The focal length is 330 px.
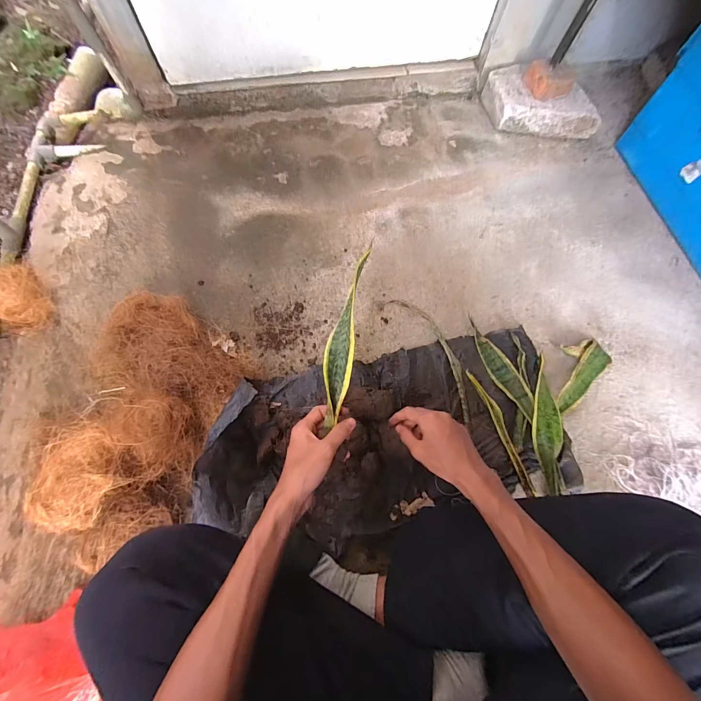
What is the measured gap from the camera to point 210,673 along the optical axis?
0.281 metres

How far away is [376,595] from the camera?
0.446 metres

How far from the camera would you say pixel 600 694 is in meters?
0.288

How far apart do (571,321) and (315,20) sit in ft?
2.992

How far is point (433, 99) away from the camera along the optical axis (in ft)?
2.941

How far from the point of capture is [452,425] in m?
0.445

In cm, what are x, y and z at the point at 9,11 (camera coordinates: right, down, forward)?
(-106.5, -105.8, 97.5)

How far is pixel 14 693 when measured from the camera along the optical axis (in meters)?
0.422

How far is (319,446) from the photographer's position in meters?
0.389

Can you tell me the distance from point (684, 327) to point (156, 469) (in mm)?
1044

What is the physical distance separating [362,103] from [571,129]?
54.7 centimetres

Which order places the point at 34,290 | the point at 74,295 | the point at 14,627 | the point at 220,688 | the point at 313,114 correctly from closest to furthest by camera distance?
the point at 220,688, the point at 14,627, the point at 34,290, the point at 74,295, the point at 313,114

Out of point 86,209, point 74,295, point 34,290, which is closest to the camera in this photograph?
point 34,290

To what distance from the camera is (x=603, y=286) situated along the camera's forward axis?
72.0 cm

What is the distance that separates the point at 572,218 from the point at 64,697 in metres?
1.232

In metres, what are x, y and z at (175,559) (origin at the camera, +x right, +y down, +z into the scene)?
(-0.180, 0.214, 0.337)

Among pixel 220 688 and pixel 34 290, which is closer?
pixel 220 688

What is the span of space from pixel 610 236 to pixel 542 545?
2.441 ft

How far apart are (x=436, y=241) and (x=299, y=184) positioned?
0.359 metres

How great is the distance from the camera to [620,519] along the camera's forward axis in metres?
0.386

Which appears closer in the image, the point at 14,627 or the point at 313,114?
the point at 14,627

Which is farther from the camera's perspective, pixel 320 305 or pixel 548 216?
pixel 548 216

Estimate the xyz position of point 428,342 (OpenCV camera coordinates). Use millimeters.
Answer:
(154, -17, 650)
